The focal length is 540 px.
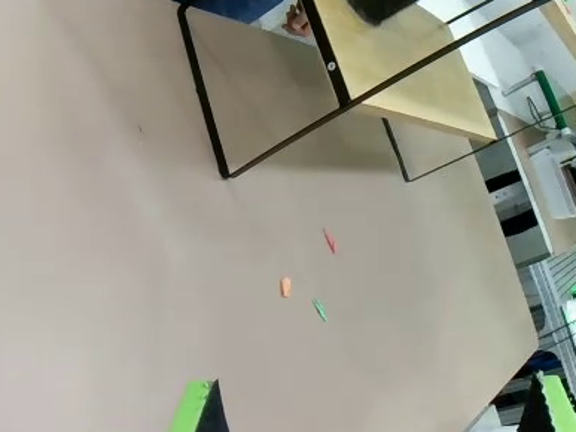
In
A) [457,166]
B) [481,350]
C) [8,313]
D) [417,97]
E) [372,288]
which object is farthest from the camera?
[457,166]

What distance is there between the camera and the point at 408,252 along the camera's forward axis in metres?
0.801

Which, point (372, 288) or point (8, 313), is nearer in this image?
point (8, 313)

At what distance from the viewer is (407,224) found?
836mm

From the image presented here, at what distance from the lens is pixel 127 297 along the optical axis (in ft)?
1.349

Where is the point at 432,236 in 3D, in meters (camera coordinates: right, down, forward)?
(0.246, 0.033, 0.893)

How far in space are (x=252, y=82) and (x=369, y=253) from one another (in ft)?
0.892

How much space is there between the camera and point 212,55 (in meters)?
0.622

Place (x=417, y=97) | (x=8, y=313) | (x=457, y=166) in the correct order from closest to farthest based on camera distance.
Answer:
1. (x=8, y=313)
2. (x=417, y=97)
3. (x=457, y=166)

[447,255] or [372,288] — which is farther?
[447,255]

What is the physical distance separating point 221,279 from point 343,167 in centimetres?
32.0

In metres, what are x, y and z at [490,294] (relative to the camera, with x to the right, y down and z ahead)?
(0.403, 0.154, 1.010)

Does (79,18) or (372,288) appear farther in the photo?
(372,288)

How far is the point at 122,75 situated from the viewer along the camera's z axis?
0.502 metres

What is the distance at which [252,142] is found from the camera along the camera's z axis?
61.3cm

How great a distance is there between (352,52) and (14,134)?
29.8cm

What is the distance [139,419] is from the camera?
37.1 centimetres

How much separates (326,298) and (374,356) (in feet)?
0.324

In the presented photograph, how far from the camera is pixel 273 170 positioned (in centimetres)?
62.5

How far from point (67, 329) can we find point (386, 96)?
0.336 m

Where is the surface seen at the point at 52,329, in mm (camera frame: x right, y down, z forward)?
(-169, 77, 352)

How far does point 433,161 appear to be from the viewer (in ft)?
3.404

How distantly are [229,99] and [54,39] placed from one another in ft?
0.737
